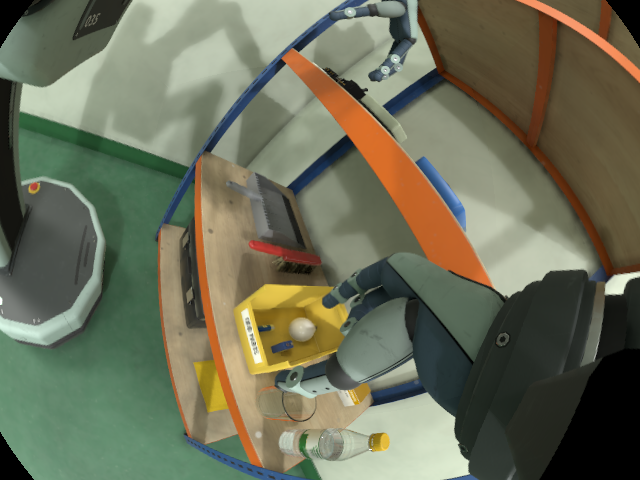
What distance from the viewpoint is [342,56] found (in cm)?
86.4

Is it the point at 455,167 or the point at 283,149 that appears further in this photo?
the point at 283,149

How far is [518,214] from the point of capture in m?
0.446

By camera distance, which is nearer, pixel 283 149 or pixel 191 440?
pixel 191 440

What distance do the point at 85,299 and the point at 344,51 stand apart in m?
1.414

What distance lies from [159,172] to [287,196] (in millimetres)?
838

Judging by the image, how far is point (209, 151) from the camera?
0.653 m

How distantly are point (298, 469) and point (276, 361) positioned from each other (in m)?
0.839

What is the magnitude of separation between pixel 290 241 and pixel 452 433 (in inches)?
32.03

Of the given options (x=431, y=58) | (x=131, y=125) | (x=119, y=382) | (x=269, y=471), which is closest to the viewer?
(x=269, y=471)

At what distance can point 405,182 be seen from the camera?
20.9 cm

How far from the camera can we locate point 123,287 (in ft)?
2.051

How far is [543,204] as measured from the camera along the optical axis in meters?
0.397

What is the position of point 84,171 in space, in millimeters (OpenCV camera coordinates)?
(-1142, -332, 620)

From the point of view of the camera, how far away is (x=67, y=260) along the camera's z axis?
0.332m

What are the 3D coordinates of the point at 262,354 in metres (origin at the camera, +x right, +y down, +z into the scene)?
(-0.102, 0.203, 0.354)

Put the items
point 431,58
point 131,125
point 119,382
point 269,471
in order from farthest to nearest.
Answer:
point 131,125 → point 431,58 → point 119,382 → point 269,471

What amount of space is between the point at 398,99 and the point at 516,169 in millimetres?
498

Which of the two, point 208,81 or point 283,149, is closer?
point 208,81

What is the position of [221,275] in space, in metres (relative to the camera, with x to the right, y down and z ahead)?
(-0.218, 0.078, 0.461)

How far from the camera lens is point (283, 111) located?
1.064m

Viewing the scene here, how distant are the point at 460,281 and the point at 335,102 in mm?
313

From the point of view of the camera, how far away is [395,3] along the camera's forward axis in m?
0.149
